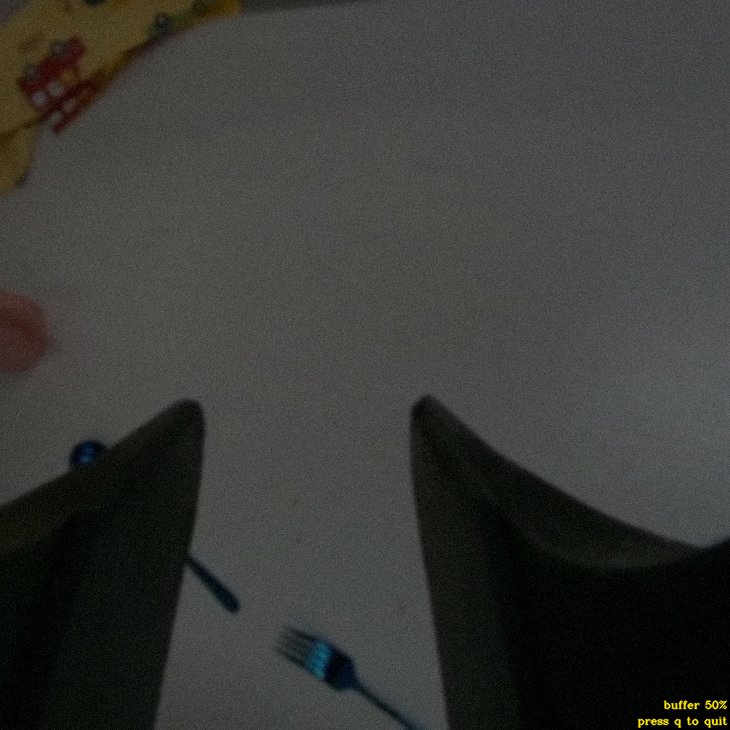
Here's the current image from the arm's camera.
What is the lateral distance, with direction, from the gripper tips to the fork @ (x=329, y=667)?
6 mm right
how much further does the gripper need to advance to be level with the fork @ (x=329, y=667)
~35 mm
